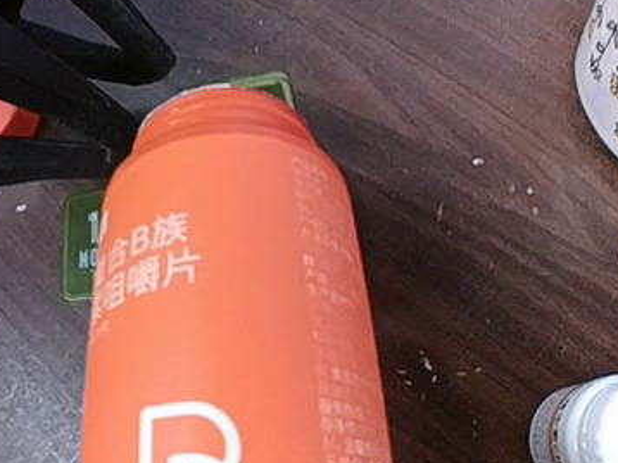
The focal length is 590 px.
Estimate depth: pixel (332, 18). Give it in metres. It's about 0.237 m away.
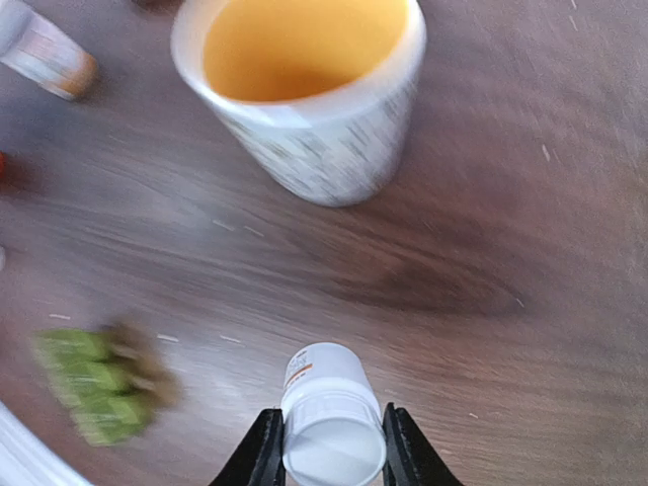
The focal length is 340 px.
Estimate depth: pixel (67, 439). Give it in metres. It's about 0.218 m away.
